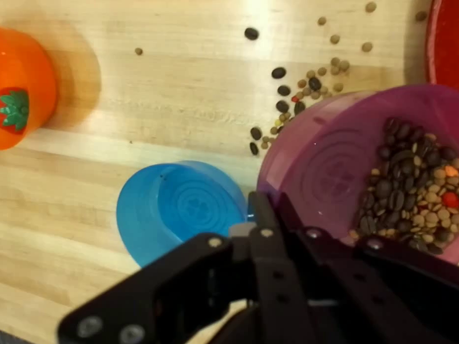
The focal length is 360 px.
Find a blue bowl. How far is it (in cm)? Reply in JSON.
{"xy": [190, 202], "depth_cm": 33.8}
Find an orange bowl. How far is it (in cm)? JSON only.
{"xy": [21, 64], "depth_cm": 30.3}
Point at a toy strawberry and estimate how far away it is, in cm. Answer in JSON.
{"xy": [11, 109], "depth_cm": 32.5}
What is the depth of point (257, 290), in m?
0.090
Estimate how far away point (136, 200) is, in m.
0.330
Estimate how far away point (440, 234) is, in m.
0.193
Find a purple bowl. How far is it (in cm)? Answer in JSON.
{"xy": [333, 167], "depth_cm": 19.9}
